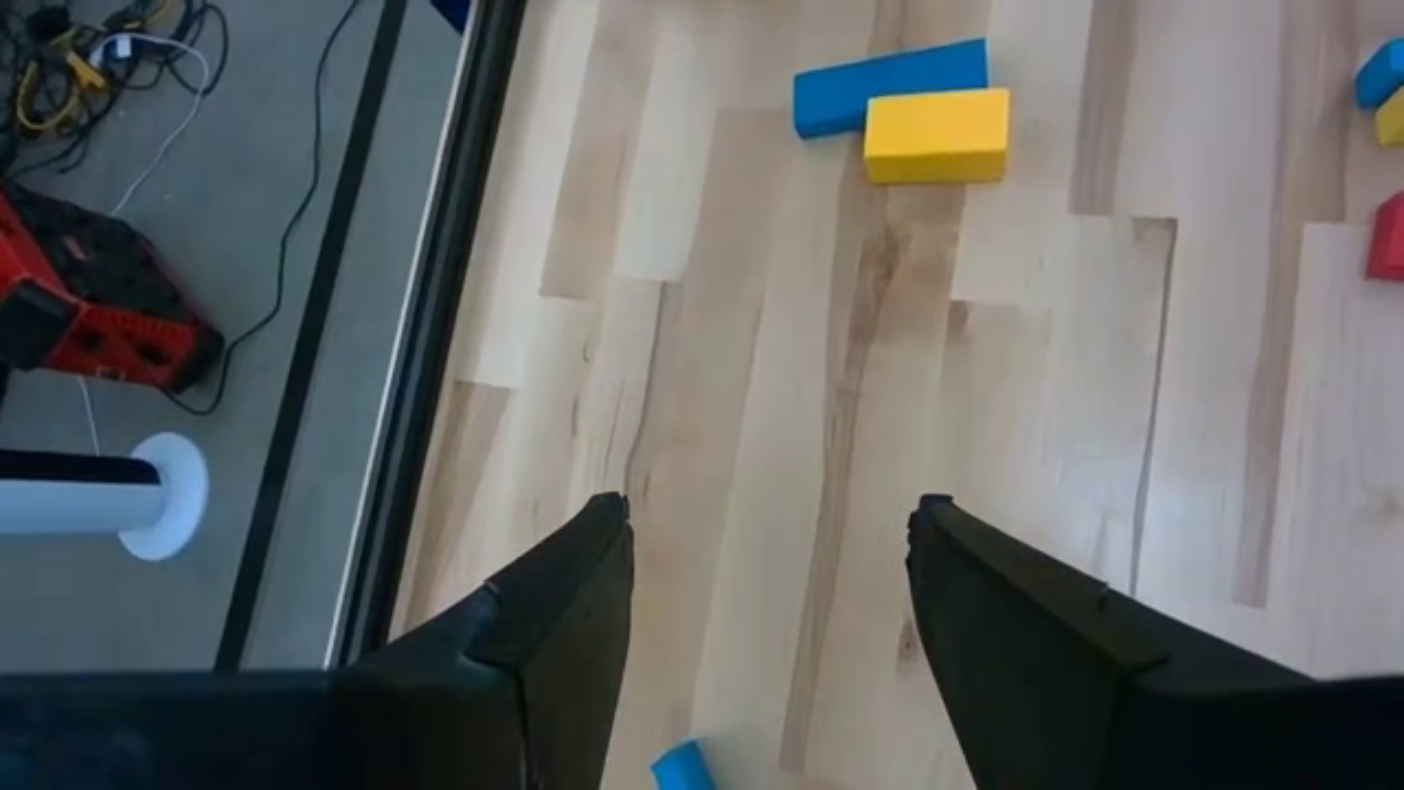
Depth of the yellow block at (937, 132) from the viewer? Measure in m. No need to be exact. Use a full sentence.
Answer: Along the camera's viewing axis, the yellow block at (937, 132) is 0.31m out.
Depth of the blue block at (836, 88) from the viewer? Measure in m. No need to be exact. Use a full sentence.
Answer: Along the camera's viewing axis, the blue block at (836, 88) is 0.34m out.
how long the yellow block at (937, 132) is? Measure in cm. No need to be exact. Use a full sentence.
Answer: Based on the photo, the length of the yellow block at (937, 132) is estimated at 6cm.
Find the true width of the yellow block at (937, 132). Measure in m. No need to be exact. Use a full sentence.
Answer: In reality, the yellow block at (937, 132) is 0.04m wide.
